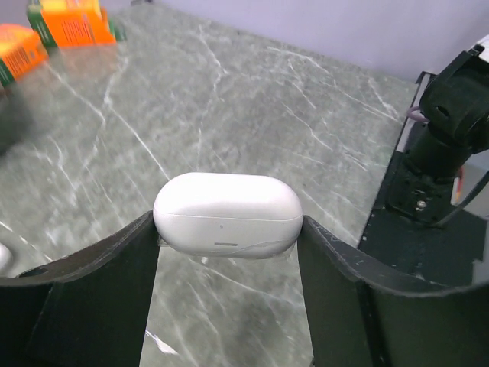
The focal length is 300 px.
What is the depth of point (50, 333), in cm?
6.4
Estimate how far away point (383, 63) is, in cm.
61.9
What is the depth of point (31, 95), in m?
0.484
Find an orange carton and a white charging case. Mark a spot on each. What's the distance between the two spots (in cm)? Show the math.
Orange carton: pixel (65, 23), depth ~ 56.4 cm
White charging case: pixel (208, 214), depth ~ 12.4 cm
Gap in the image plane ~ 45.7 cm
Depth gap = 56.4 - 12.4 = 44.0 cm
Straight-line distance = sqrt(gap in the image plane**2 + depth gap**2) = sqrt(45.7**2 + 44.0**2) = 63.4 cm
